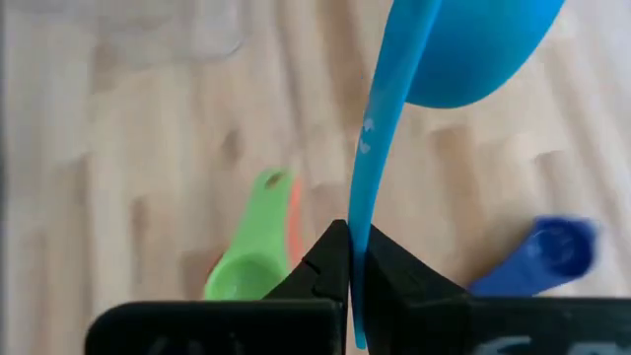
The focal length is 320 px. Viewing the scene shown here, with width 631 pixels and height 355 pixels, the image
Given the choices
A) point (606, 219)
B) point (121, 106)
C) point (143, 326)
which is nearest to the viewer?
point (143, 326)

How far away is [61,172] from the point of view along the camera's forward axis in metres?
0.337

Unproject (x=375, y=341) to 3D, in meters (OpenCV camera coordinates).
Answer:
(0.013, 0.039, 0.075)

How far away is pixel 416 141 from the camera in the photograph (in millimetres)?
318

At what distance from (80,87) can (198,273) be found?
24.9cm

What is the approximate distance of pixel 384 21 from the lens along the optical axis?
0.342 meters

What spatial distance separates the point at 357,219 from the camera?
0.089 metres

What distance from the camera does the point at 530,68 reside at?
0.323m

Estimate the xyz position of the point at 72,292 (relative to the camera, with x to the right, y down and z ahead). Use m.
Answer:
(-0.247, 0.113, 0.314)

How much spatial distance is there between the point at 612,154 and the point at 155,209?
0.451 metres

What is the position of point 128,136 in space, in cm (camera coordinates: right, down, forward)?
(-20.6, -4.4, 33.9)

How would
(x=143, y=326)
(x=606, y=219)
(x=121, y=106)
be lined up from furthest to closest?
(x=121, y=106), (x=606, y=219), (x=143, y=326)

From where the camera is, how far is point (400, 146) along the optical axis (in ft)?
1.042

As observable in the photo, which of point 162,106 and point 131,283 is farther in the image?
point 162,106

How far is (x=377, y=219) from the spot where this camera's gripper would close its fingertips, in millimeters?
203

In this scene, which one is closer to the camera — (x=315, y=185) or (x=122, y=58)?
(x=315, y=185)

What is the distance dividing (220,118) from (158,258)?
0.505 feet

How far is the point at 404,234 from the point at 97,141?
0.335m

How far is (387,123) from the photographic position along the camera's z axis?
0.268 ft

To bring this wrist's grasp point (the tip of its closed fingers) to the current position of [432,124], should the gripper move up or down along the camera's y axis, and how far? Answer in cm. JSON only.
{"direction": "up", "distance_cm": 7.2}

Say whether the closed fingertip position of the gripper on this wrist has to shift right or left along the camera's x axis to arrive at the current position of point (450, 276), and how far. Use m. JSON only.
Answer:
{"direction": "right", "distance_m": 0.109}

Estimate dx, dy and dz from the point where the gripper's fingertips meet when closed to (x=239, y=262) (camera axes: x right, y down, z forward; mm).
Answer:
(-72, 45, 130)

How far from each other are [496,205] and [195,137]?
0.307 metres

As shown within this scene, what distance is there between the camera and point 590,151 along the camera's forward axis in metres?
0.304

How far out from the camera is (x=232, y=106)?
0.337m

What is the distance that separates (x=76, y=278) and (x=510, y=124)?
45.8 cm

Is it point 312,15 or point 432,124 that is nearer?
point 432,124
